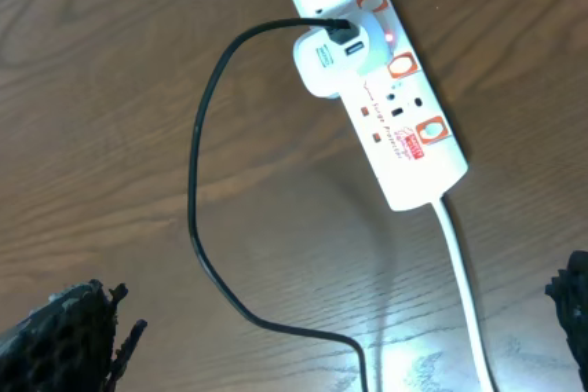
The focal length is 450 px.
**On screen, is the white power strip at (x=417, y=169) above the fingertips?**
Yes.

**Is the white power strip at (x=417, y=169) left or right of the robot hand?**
Looks like right.

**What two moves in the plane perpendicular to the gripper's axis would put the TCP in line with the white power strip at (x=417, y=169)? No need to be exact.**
You'd move 7 cm to the right and 9 cm down.

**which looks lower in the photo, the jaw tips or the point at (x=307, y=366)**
The point at (x=307, y=366) is lower in the photo.

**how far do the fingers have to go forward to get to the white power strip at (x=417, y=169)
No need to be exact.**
That'd be 23 cm.

